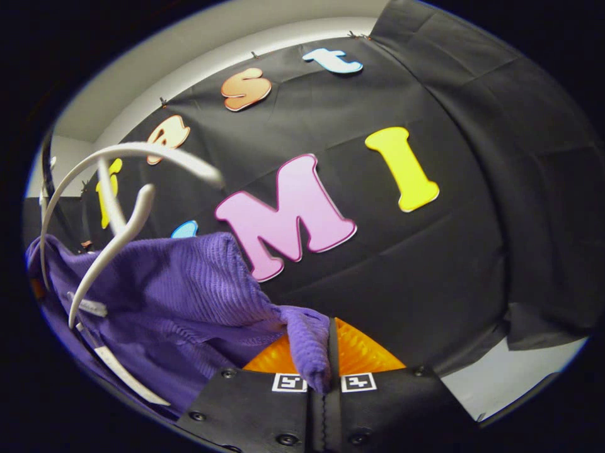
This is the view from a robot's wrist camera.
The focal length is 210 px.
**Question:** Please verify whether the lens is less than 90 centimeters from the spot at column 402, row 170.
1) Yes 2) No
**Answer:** 1)

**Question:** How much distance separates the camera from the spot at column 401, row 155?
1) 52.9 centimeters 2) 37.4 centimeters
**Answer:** 1)

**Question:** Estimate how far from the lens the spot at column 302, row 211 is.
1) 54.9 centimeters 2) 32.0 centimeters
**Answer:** 1)

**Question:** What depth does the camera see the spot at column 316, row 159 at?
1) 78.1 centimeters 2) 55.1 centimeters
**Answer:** 2)

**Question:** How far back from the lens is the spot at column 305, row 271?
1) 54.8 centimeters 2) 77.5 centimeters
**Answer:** 1)

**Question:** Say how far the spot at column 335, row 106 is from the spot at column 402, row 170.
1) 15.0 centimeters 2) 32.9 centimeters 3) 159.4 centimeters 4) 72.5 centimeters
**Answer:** 2)

